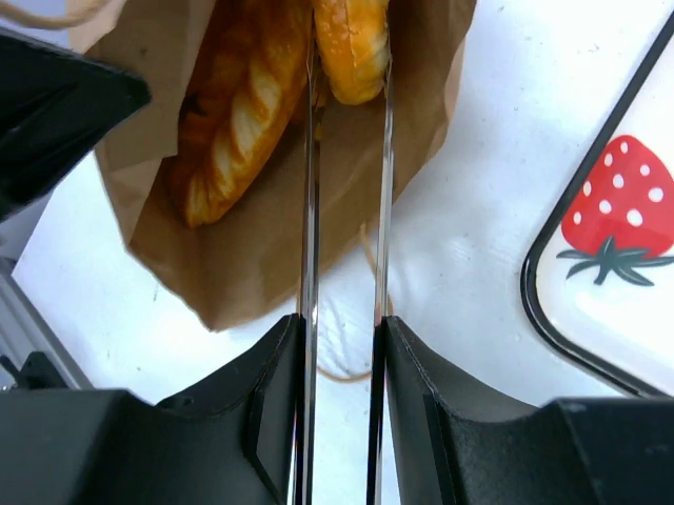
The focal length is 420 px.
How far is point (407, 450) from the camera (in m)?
0.100
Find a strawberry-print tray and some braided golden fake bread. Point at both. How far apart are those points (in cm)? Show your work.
Strawberry-print tray: pixel (597, 273), depth ~ 23.4 cm
Braided golden fake bread: pixel (352, 32), depth ~ 17.4 cm
Offset in the image plane ~ 17.5 cm
Depth offset = 23.4 - 17.4 = 6.0 cm
Straight-line distance = sqrt(offset in the image plane**2 + depth offset**2) = sqrt(17.5**2 + 6.0**2) = 18.5 cm
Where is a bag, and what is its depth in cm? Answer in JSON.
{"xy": [233, 268], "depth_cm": 33.2}
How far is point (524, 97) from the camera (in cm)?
27.7
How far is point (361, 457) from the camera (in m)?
0.277
